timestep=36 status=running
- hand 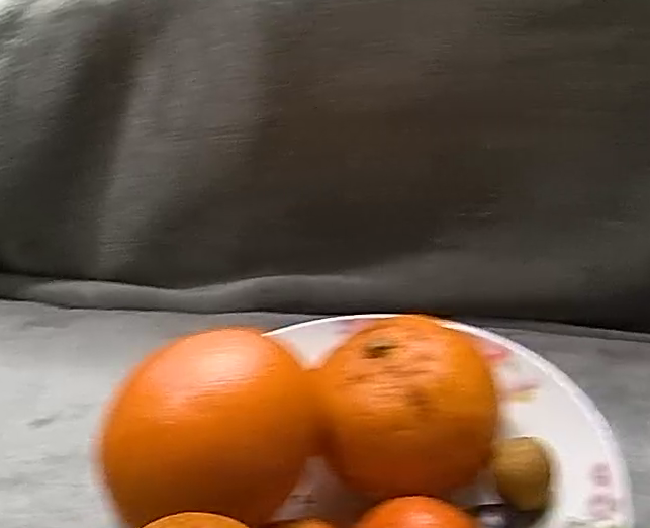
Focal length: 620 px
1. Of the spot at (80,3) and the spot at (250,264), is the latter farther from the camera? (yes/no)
yes
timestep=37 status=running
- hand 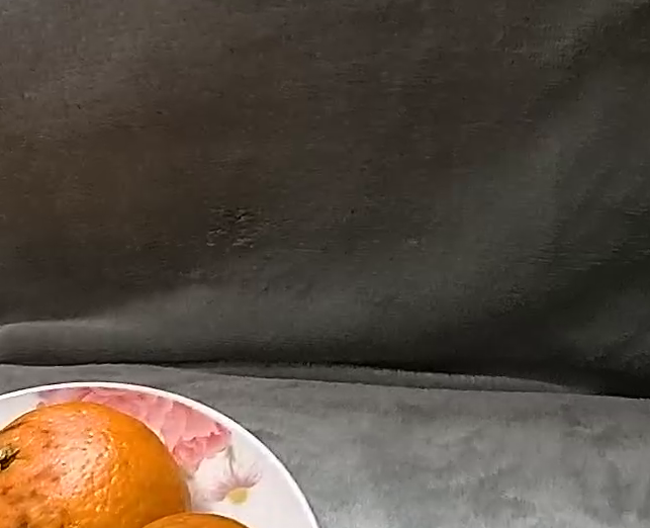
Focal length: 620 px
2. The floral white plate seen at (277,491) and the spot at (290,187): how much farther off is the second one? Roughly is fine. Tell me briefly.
6 cm.
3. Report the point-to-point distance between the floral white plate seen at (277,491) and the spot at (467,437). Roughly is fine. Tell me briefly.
Straight line: 9 cm.
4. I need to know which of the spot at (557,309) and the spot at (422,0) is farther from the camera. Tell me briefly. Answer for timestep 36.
Probably the spot at (557,309).
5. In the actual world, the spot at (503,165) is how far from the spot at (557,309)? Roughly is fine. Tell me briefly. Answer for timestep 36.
Approximately 8 cm.
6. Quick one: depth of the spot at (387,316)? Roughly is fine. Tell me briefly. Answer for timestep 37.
25 cm or so.
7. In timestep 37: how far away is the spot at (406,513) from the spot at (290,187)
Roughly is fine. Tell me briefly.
About 12 cm.
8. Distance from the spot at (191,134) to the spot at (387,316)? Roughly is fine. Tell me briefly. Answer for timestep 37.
10 cm
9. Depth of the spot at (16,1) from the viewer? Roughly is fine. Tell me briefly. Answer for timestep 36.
The spot at (16,1) sits about 29 cm away.
